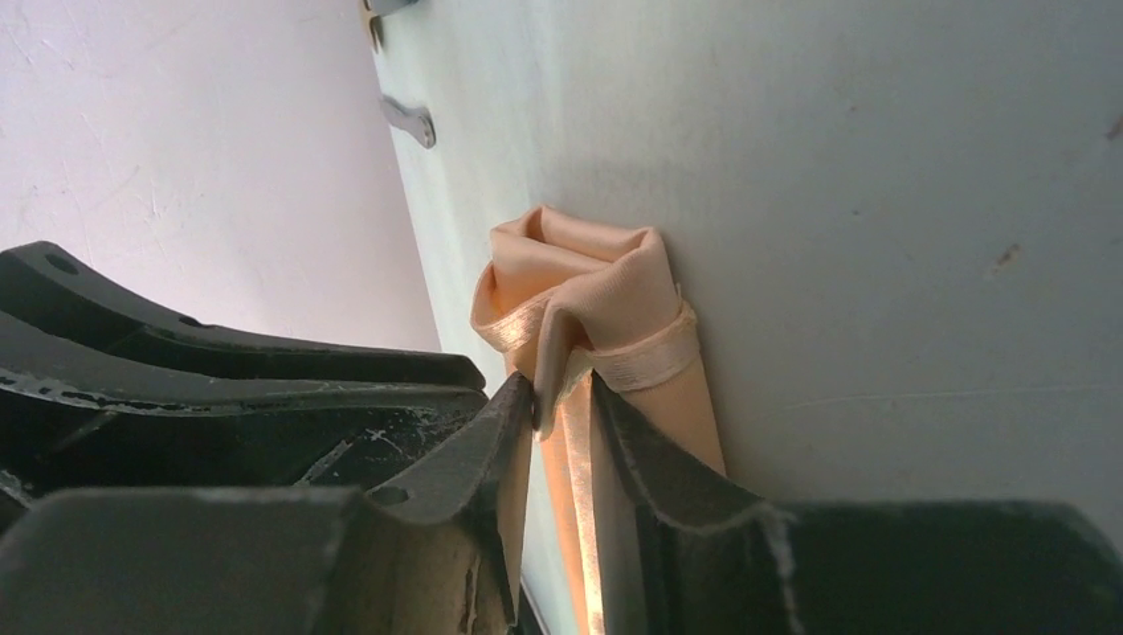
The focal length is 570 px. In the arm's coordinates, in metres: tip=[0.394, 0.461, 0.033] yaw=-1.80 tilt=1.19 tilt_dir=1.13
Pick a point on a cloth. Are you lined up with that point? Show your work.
Cloth: at (579, 307)
Going straight down, the gripper lands at: (614, 365)
Gap right in the image ~ 0.017 m, ignoring height (the point only appears left of the landing spot because of the viewpoint)
Gap up in the image ~ 0.038 m
Image right, in the arm's axes = (cos(yaw), sin(yaw)) = (cos(-1.80), sin(-1.80)) = (-0.227, -0.974)
Image up, in the arm's axes = (-sin(yaw), cos(yaw)) = (0.974, -0.227)
Move = gap right * image right + gap up * image up = 0.017 * (-0.227, -0.974) + 0.038 * (0.974, -0.227) = (0.033, -0.025) m
New position = tip + move = (0.394, 0.461) + (0.033, -0.025) = (0.427, 0.436) m
Distance to move = sqrt(0.033**2 + (-0.025)**2) = 0.041 m
Lined up (within 0.02 m)? 0.041 >= 0.02, so no
